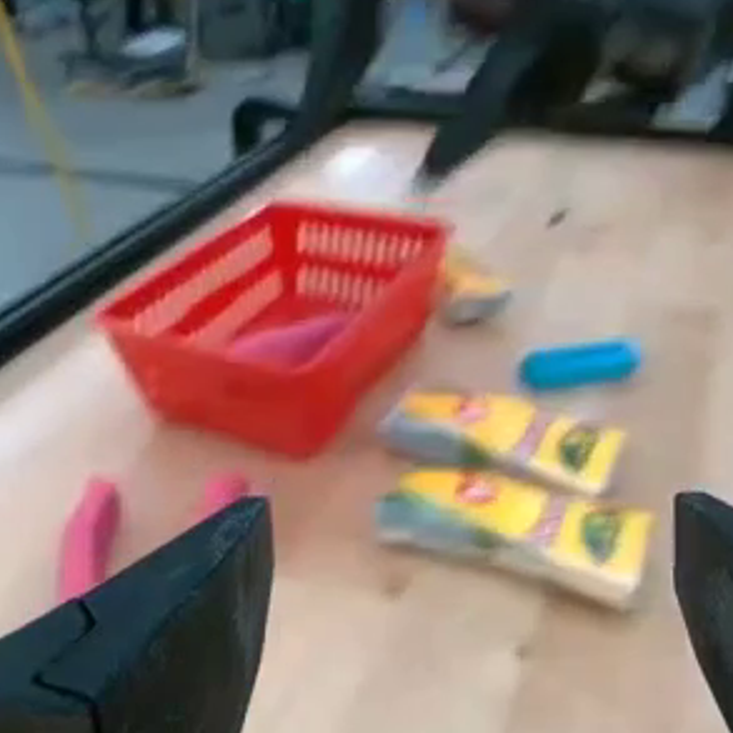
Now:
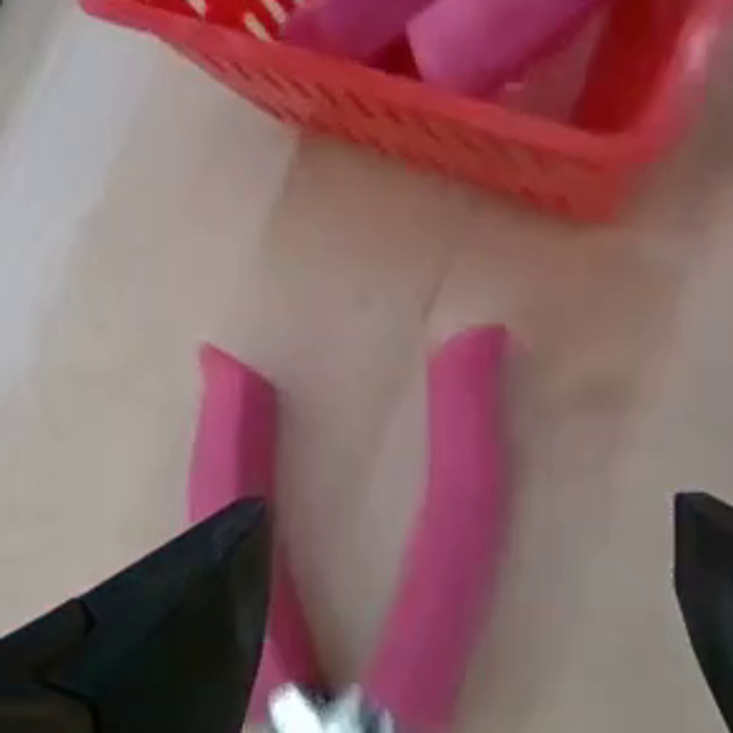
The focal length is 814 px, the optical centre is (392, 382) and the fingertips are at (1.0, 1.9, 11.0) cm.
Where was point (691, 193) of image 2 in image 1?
[350, 453]
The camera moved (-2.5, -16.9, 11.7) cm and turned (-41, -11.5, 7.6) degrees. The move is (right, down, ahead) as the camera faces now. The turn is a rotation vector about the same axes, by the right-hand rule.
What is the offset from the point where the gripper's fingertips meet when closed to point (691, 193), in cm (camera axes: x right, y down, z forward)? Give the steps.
In image 1: (350, 453)
Lens distortion: small
Without the rotation = (350, 453) rotated by (41, 11.5, -7.6) degrees = (497, -220)
Parallax in y = -220 - 193 = -413 px
Pixels from centre = -220 - 382 = -602 px
Depth = (focal length * move down - pixels from centre * move ahead) / parallax = (814 * (-16.9) - (-602) * 11.7) / (-413) = (-13756.6 - (-7043.4)) / (-413) = -6713.2 / (-413) = 16.3 cm
Right of the camera = (x - centre x) * depth / focal length = (691 - 392) * 16.3 / 814 = 6.0 cm
Down from the camera = (y - centre y) * depth / focal length = (193 - 382) * 16.3 / 814 = -3.8 cm
From the fingertips = (right, down, depth) - fingertips = (6.0, -3.8, 16.3) - (1.0, 1.9, 11.0) = (5.0, -5.7, 5.3) cm
Would closing now pinch that exact spot? no
